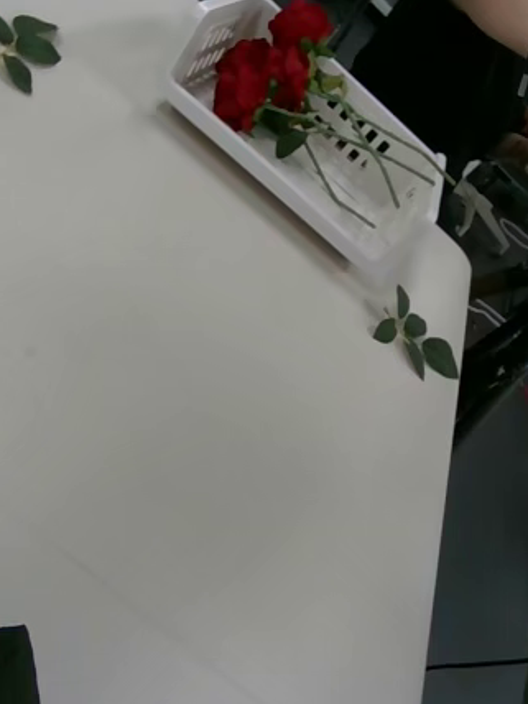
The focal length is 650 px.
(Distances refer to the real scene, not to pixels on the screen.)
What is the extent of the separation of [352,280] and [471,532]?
4.773ft

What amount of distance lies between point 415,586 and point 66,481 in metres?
0.31

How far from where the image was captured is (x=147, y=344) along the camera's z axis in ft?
1.71

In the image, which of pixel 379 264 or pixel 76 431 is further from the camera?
pixel 379 264

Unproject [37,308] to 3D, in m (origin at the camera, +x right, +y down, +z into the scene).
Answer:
(-0.165, -0.032, 0.475)

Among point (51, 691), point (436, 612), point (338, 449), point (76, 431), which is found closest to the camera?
point (51, 691)

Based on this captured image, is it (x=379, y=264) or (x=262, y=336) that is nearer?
(x=262, y=336)

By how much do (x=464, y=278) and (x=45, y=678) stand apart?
0.86m

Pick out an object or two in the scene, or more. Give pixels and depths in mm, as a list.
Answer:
- leaf sprig [416, 338]: 805 mm
- red flowers [268, 71]: 819 mm

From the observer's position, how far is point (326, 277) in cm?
76.1

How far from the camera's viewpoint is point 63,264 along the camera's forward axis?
1.688ft

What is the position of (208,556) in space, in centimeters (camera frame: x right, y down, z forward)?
(-3.7, 13.8, 44.3)

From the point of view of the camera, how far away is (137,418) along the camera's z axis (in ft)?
1.55

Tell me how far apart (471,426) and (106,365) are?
0.89 meters

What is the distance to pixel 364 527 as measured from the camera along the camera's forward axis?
21.85 inches

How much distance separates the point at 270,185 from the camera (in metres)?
0.75

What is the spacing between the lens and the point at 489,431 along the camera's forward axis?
2413 mm

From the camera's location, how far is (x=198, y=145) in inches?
29.70
